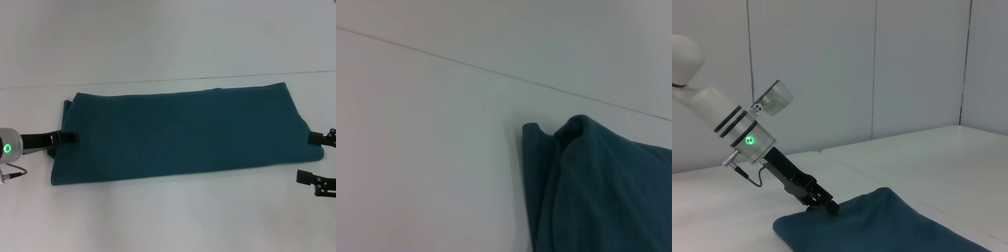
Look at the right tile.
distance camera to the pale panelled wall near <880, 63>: 1092 millimeters
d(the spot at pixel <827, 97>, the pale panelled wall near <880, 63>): 197 millimeters
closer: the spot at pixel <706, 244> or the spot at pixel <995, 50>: The spot at pixel <706, 244>
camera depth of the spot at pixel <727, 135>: 559 millimeters
